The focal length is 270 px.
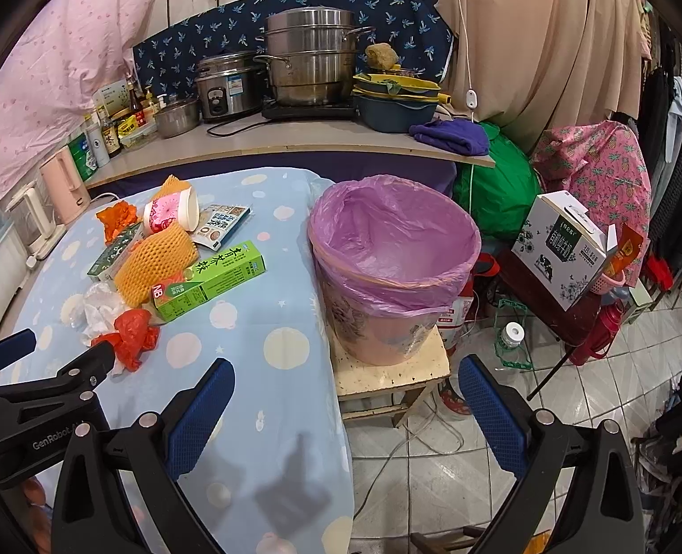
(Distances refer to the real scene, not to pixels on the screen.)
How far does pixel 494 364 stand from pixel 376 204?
48.7cm

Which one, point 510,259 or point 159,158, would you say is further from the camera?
point 510,259

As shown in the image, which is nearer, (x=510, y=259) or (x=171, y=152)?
(x=171, y=152)

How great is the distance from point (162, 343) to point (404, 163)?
26.53 inches

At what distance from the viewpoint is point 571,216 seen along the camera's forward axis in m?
0.536

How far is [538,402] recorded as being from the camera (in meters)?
0.844

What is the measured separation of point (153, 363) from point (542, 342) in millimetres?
1443

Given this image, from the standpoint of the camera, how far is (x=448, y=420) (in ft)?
2.766

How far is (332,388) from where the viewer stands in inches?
10.78

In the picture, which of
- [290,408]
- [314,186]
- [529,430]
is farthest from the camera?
[314,186]

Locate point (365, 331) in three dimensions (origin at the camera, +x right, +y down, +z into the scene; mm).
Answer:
(37, 82, 407)

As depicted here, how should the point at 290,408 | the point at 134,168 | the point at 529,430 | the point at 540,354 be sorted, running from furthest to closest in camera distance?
the point at 540,354 → the point at 134,168 → the point at 290,408 → the point at 529,430

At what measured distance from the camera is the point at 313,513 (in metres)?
0.169

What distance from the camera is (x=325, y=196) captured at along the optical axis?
0.401 meters

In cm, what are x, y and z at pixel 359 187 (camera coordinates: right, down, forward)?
(2.9, -14.4, 42.6)

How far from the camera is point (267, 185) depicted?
0.493 m

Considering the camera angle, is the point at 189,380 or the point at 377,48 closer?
the point at 189,380

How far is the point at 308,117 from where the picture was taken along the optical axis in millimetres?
724

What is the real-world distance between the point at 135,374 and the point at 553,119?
4.408ft

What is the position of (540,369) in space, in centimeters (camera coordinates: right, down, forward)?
(89.9, 41.1, 95.1)

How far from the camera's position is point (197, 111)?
784 mm

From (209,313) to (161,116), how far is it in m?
0.895

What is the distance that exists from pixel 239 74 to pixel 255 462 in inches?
40.20
